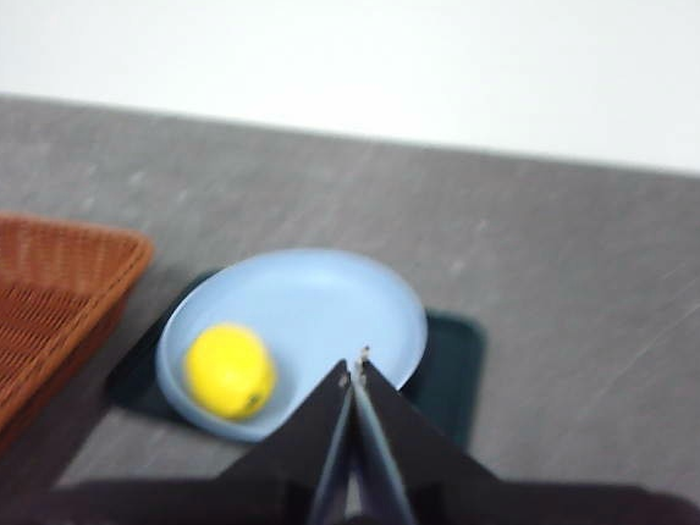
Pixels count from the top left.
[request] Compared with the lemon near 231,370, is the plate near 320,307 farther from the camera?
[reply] Yes.
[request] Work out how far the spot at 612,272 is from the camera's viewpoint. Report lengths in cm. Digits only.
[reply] 52.1
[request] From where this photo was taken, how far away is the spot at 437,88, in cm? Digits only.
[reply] 71.8
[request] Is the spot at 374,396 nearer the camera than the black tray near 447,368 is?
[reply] Yes.
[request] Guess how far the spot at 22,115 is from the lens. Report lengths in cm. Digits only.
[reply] 83.8
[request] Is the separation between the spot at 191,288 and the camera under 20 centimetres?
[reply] No.
